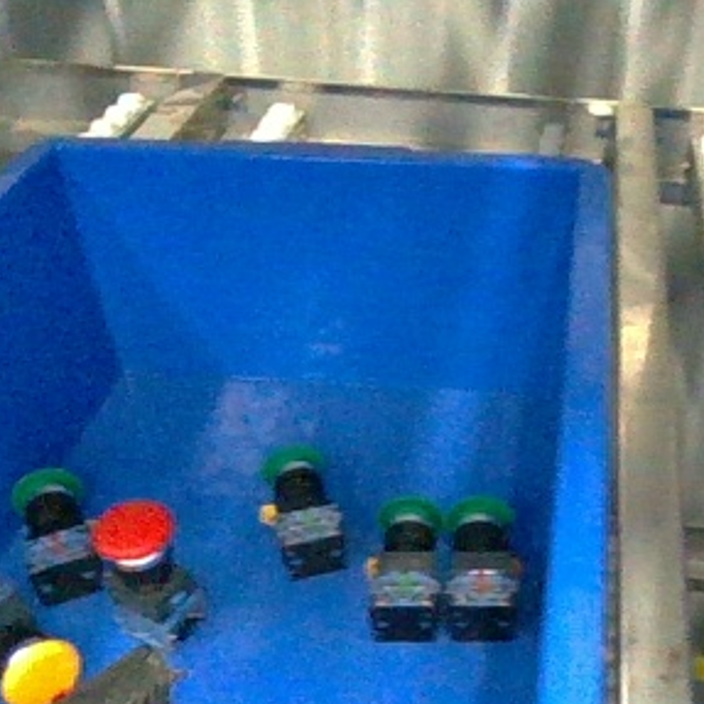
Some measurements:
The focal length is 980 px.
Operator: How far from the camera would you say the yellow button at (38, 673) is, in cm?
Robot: 47.2
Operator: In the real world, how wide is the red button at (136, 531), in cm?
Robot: 4.1
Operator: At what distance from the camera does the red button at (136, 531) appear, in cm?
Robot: 51.2
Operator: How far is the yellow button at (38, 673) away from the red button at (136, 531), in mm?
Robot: 85
